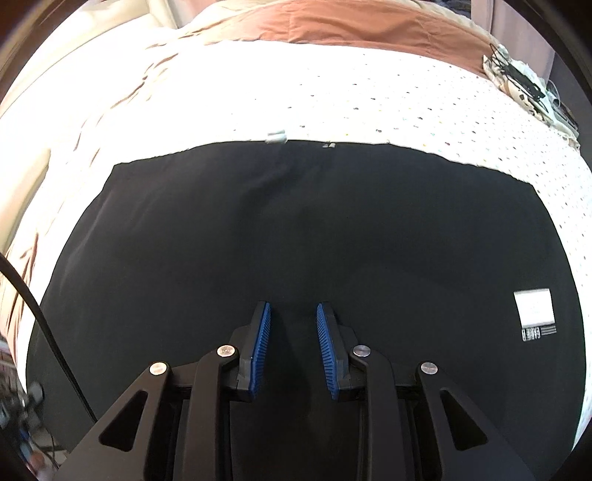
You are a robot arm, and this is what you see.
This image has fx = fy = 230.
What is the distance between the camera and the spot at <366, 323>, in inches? 4.8 in
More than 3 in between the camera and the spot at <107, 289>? Yep
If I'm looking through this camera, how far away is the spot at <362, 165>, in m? 0.156 m
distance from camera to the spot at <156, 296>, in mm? 138 mm
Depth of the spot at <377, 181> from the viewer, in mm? 149 mm
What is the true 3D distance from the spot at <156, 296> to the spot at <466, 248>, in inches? 8.6 in
